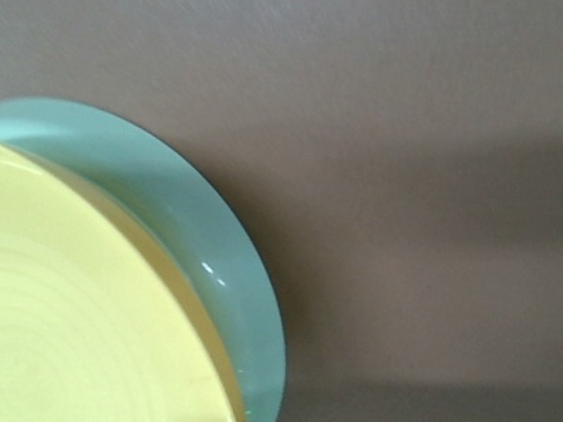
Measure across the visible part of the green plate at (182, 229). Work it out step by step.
Actual size: about 13.2 cm
Edge pixels: (30, 98), (286, 367)
Apparent size = sqrt((286 - 30)^2 + (367 - 98)^2) = 371 px
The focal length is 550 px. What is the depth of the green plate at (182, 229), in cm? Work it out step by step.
Depth = focal length * actual size / apparent size = 550 * 13.2 / 371 = 19.6 cm
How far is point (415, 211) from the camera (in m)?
0.168
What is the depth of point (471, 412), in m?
0.185
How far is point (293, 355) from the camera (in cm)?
19.8
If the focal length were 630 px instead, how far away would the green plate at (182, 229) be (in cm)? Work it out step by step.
Depth = focal length * actual size / apparent size = 630 * 13.2 / 371 = 22.4 cm
